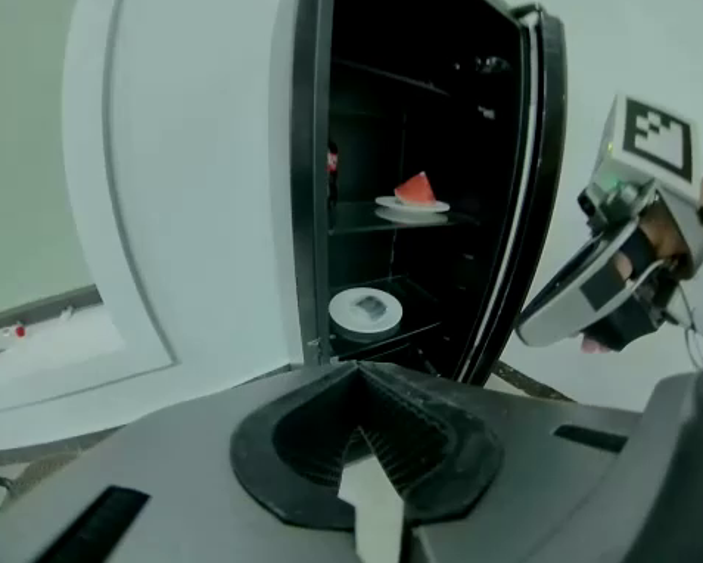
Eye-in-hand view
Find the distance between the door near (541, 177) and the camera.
Depth: 10.4 inches.
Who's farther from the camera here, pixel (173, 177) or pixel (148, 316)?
Pixel (148, 316) is farther.
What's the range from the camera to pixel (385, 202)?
15.8 inches from the camera.
